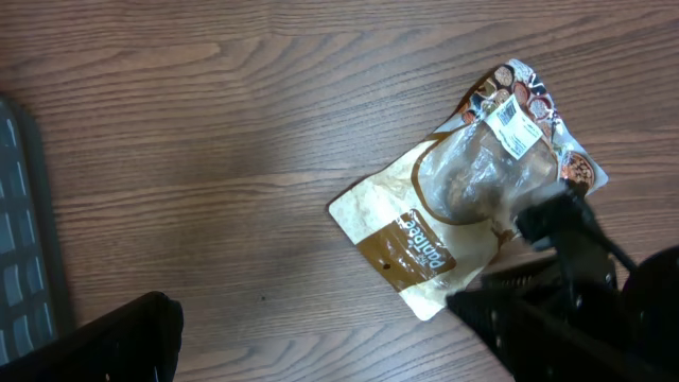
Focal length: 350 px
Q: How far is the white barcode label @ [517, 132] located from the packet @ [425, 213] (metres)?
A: approximately 0.116 meters
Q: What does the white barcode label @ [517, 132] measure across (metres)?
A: approximately 0.048 meters
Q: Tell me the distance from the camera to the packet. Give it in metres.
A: approximately 0.323 meters
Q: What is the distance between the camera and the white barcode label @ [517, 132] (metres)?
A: approximately 0.323 meters
